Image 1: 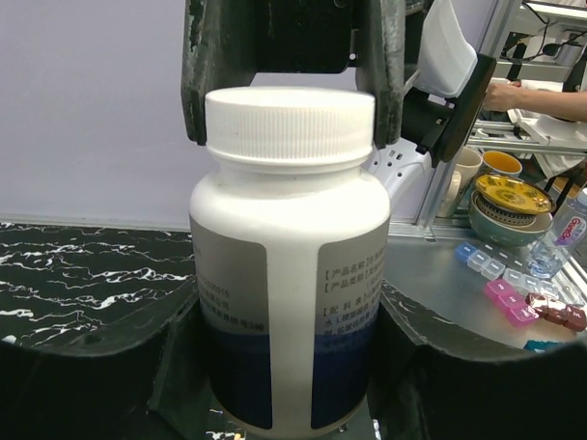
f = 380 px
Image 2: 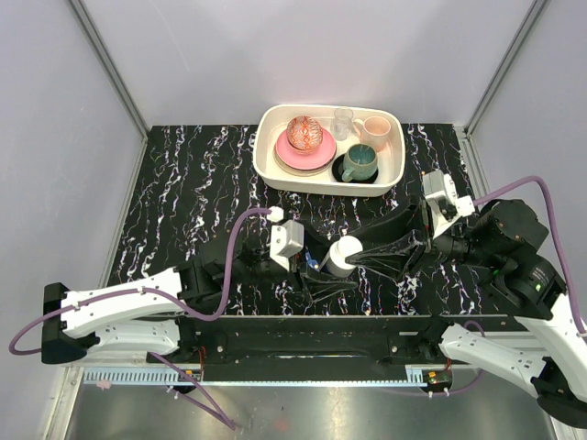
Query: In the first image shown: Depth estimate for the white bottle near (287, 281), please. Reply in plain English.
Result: The white bottle near (287, 281) lies at roughly 7.9 cm from the camera.
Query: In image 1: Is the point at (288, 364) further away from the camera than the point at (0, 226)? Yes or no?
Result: No
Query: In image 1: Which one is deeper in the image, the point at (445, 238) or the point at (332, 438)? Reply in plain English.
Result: When the point at (332, 438) and the point at (445, 238) are compared by camera distance, the farther is the point at (445, 238).
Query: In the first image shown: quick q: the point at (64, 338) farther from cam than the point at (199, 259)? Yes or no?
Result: Yes
